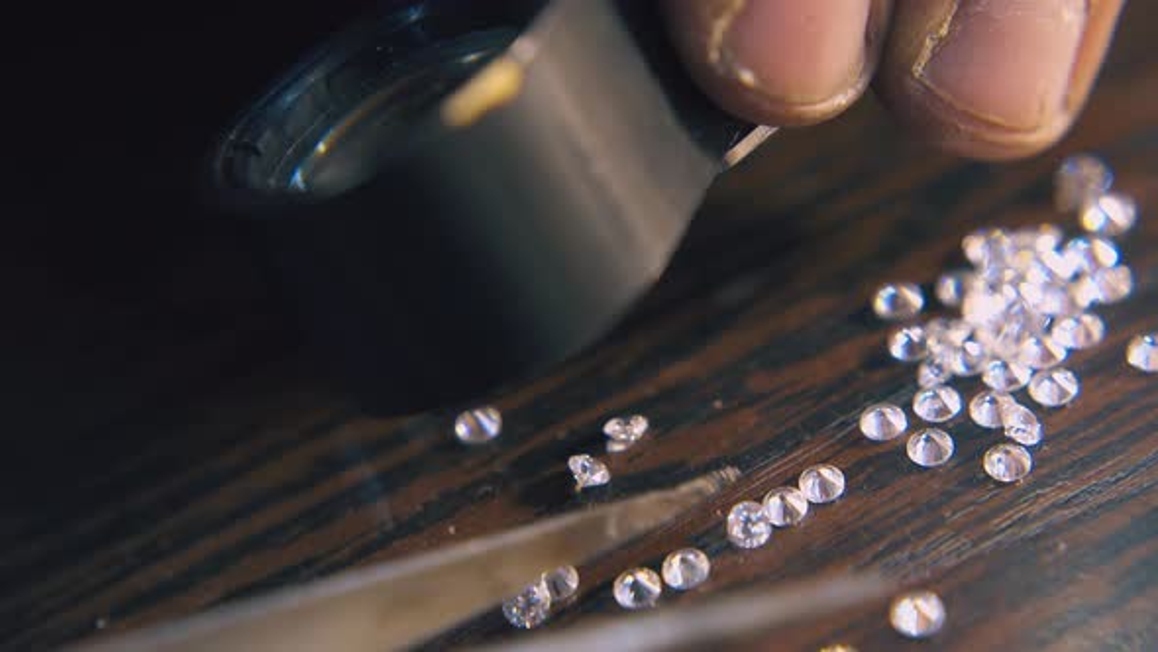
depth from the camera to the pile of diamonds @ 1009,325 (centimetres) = 10.7
